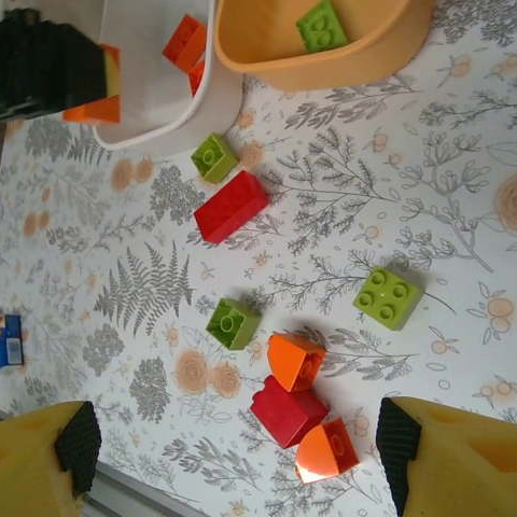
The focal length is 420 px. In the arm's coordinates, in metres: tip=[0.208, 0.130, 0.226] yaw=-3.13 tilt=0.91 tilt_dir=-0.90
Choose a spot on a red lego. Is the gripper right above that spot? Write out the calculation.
Red lego: at (289, 415)
Where the gripper would land: (451, 377)
Error right in the image ≈ -0.098 m
Error up in the image ≈ -0.025 m
Image right, in the arm's axes = (cos(yaw), sin(yaw)) = (cos(-3.13), sin(-3.13)) = (-1.000, -0.012)
Image up, in the arm's axes = (-sin(yaw), cos(yaw)) = (0.012, -1.000)
Move = error right * image right + error up * image up = -0.098 * (-1.000, -0.012) + (-0.025) * (0.012, -1.000) = (0.098, 0.026) m
Target = tip + move = (0.208, 0.130) + (0.098, 0.026) = (0.306, 0.156) m
Distance to move = sqrt(0.098^2 + 0.026^2) = 0.101 m
Lined up (within 0.02 m)? 0.101 >= 0.02, so no
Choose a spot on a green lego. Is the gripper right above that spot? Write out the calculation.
Green lego: at (387, 298)
Where the gripper would land: (451, 377)
Error right in the image ≈ -0.028 m
Error up in the image ≈ 0.049 m
Image right, in the arm's axes = (cos(yaw), sin(yaw)) = (cos(-3.13), sin(-3.13)) = (-1.000, -0.012)
Image up, in the arm's axes = (-sin(yaw), cos(yaw)) = (0.012, -1.000)
Move = error right * image right + error up * image up = -0.028 * (-1.000, -0.012) + 0.049 * (0.012, -1.000) = (0.029, -0.049) m
Target = tip + move = (0.208, 0.130) + (0.029, -0.049) = (0.237, 0.081) m
Distance to move = sqrt(0.029^2 + (-0.049)^2) = 0.057 m
Lined up (within 0.02 m)? 0.057 >= 0.02, so no
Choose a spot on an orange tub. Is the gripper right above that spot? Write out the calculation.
Orange tub: at (257, 40)
Where the gripper would land: (451, 377)
Error right in the image ≈ -0.113 m
Error up in the image ≈ 0.286 m
Image right, in the arm's axes = (cos(yaw), sin(yaw)) = (cos(-3.13), sin(-3.13)) = (-1.000, -0.012)
Image up, in the arm's axes = (-sin(yaw), cos(yaw)) = (0.012, -1.000)
Move = error right * image right + error up * image up = -0.113 * (-1.000, -0.012) + 0.286 * (0.012, -1.000) = (0.116, -0.285) m
Target = tip + move = (0.208, 0.130) + (0.116, -0.285) = (0.324, -0.155) m
Distance to move = sqrt(0.116^2 + (-0.285)^2) = 0.308 m
Lined up (within 0.02 m)? 0.308 >= 0.02, so no
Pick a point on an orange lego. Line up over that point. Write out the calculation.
Orange lego: at (296, 358)
Where the gripper would land: (451, 377)
Error right in the image ≈ -0.090 m
Error up in the image ≈ 0.013 m
Image right, in the arm's axes = (cos(yaw), sin(yaw)) = (cos(-3.13), sin(-3.13)) = (-1.000, -0.012)
Image up, in the arm's axes = (-sin(yaw), cos(yaw)) = (0.012, -1.000)
Move = error right * image right + error up * image up = -0.090 * (-1.000, -0.012) + 0.013 * (0.012, -1.000) = (0.090, -0.012) m
Target = tip + move = (0.208, 0.130) + (0.090, -0.012) = (0.298, 0.118) m
Distance to move = sqrt(0.090^2 + (-0.012)^2) = 0.091 m
Lined up already (within 0.02 m)? 0.091 >= 0.02, so no
